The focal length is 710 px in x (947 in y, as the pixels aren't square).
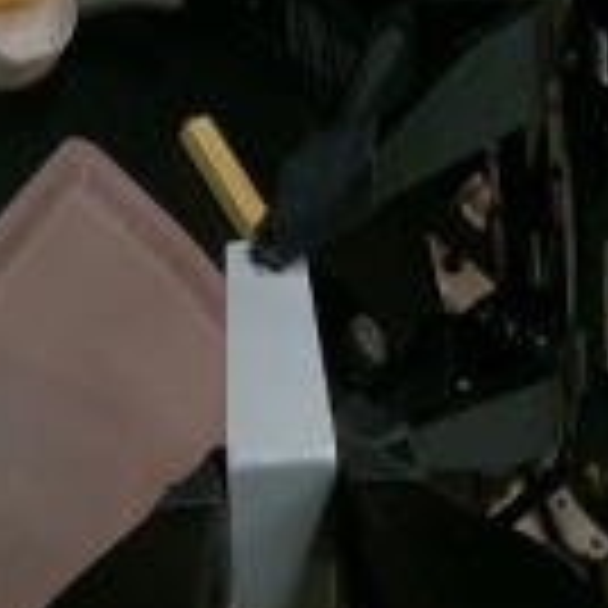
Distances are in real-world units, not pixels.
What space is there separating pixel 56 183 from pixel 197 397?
107mm

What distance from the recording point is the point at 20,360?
0.293 m

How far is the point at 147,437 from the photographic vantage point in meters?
0.323

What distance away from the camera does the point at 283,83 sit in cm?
60.2

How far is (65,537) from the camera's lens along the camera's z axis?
0.883ft

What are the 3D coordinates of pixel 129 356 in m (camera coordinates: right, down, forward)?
(-0.084, 0.019, 0.339)

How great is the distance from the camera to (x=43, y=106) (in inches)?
14.98

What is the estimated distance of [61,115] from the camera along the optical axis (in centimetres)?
38.7

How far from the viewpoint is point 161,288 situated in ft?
1.238

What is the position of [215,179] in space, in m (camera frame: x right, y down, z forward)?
(-0.057, -0.059, 0.455)

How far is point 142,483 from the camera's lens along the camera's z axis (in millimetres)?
309

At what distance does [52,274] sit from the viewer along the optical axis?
32.8 centimetres

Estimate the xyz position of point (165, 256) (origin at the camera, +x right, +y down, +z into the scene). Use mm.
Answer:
(-76, -19, 388)
